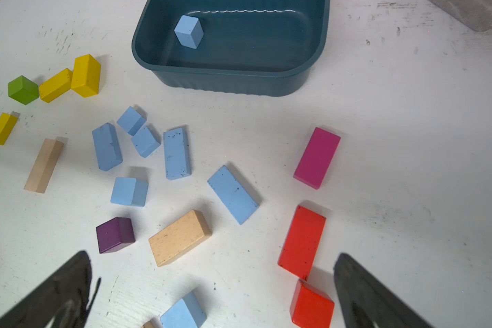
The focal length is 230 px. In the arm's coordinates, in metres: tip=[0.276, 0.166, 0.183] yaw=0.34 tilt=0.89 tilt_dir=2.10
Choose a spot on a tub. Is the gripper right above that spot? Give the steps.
Tub: pixel (239, 81)
Where the gripper would land: (251, 251)
Error right in the picture ≈ 0.001 m
Error up in the picture ≈ 0.171 m
Picture right, in the arm's axes = (cos(yaw), sin(yaw)) = (cos(0.34), sin(0.34)) = (0.943, 0.333)
Picture up, in the arm's axes = (-sin(yaw), cos(yaw)) = (-0.333, 0.943)
Move = error right × picture right + error up × picture up = 0.001 × (0.943, 0.333) + 0.171 × (-0.333, 0.943) = (-0.056, 0.162) m
Goal = tip + move = (0.276, 0.166) + (-0.056, 0.162) = (0.220, 0.328) m
Length of the move = √((-0.056)² + 0.162²) = 0.171 m
Lined up (within 0.02 m)? 0.171 ≥ 0.02, so no
